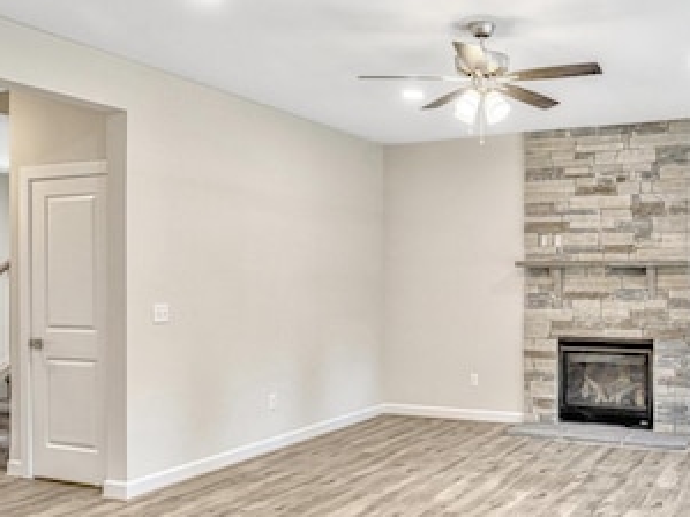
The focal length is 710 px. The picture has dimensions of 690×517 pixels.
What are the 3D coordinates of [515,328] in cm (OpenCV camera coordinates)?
(166, 68, 667)

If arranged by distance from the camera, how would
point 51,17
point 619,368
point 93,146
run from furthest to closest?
point 619,368 > point 93,146 > point 51,17

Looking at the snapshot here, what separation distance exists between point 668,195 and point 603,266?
2.81ft

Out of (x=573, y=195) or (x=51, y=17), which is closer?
(x=51, y=17)

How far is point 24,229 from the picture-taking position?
5607mm

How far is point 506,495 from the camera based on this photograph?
4.39 m

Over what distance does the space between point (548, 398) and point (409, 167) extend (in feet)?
8.95

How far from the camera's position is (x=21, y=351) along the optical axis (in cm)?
555

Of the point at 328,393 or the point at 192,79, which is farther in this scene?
the point at 328,393

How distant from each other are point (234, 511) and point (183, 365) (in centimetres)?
122

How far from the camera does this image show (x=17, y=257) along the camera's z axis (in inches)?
221

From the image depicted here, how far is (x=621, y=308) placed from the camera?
6.11m

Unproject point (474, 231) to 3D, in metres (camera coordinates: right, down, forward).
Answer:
(1.29, -0.26, 6.95)

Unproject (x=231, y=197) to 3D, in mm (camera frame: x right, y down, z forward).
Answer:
(-802, -447, 5683)

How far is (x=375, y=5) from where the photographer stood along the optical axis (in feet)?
12.3

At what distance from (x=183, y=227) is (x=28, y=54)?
1.39m

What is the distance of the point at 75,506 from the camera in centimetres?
474

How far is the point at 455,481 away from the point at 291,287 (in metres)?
2.27

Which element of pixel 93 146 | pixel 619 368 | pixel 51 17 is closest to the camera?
pixel 51 17

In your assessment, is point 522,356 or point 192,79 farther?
point 522,356

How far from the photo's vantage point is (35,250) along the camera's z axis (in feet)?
18.2

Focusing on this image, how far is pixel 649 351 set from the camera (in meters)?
5.98

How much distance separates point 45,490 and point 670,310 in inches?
196
